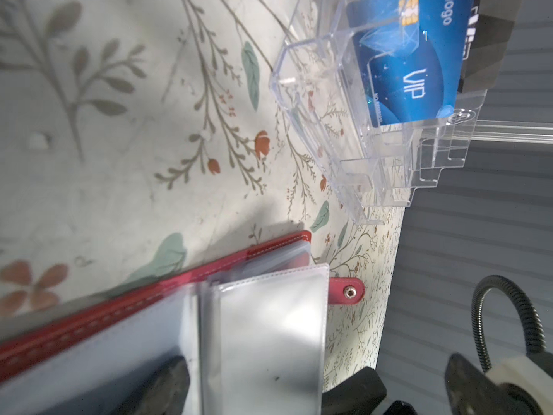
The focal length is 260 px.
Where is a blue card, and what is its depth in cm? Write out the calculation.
Position in the image: (409, 53)
Edge pixels: (357, 61), (463, 47)
Span in the image = √((463 − 357)² + (61 − 47)²) = 107 px
Real span ≈ 5.3 cm
Distance from the camera = focal length × real span / span in the image = 260 × 5.3 / 107 = 12.9 cm
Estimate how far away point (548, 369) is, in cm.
11.4
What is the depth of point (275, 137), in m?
0.130
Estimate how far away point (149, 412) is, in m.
0.074
